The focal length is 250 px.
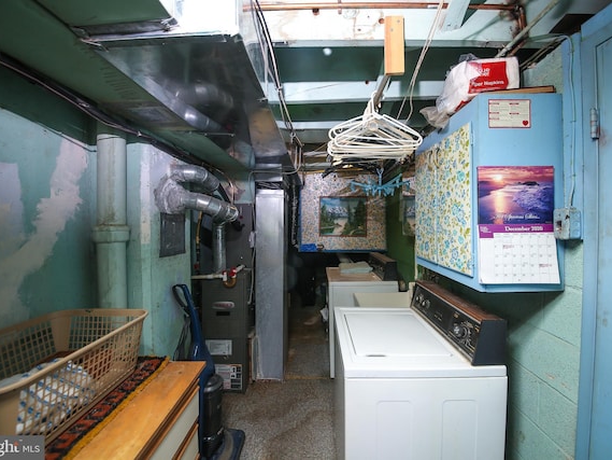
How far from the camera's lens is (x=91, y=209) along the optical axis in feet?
4.44

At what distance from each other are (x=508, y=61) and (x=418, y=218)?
2.78 feet

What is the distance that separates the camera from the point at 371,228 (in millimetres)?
3504

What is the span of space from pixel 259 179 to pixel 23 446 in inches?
88.4

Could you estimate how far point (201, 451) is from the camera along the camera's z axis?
1.61 metres

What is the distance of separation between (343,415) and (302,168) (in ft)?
9.02

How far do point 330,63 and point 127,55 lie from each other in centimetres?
93

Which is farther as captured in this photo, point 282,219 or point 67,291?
point 282,219

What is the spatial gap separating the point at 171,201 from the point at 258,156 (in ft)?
2.56

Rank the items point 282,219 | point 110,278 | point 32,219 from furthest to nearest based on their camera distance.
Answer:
point 282,219 → point 110,278 → point 32,219

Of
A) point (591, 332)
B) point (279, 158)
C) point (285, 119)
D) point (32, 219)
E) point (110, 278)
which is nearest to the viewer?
point (591, 332)

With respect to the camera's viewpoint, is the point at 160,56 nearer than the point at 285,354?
Yes

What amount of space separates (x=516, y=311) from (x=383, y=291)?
1.44 m

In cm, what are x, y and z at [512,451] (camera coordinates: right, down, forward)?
(99, 106, 116)

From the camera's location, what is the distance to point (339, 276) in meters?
2.88

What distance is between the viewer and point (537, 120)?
911 millimetres

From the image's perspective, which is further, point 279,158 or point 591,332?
point 279,158

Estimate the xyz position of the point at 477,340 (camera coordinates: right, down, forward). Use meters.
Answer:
(0.72, 0.46, 1.01)

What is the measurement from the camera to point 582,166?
2.73 ft

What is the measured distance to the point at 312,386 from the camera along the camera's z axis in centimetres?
240

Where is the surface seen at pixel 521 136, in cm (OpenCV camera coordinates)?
(82, -36, 92)

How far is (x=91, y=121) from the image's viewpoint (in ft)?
4.40

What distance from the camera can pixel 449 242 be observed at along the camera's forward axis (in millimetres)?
1158
